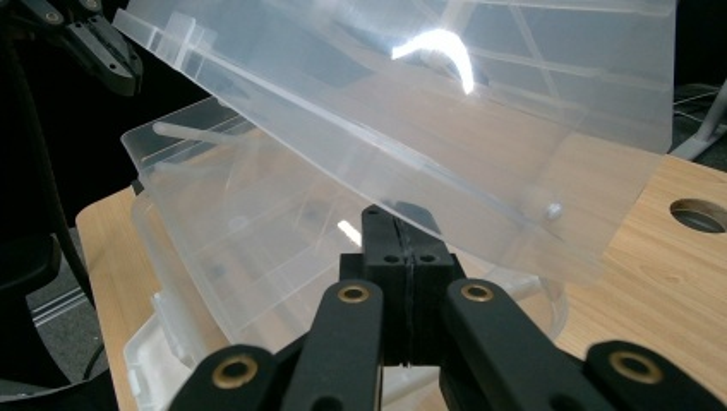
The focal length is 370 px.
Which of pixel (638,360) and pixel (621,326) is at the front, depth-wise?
Pixel (638,360)
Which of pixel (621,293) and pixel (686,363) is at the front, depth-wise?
Pixel (686,363)
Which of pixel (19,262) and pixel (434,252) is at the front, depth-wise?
Pixel (434,252)
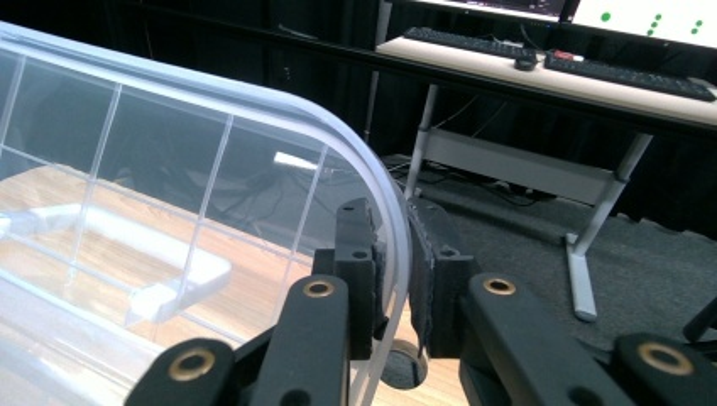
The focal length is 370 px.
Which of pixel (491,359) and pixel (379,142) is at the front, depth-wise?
Pixel (491,359)
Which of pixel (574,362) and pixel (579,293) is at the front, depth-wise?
Pixel (574,362)
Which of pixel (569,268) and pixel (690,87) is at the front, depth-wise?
Pixel (690,87)
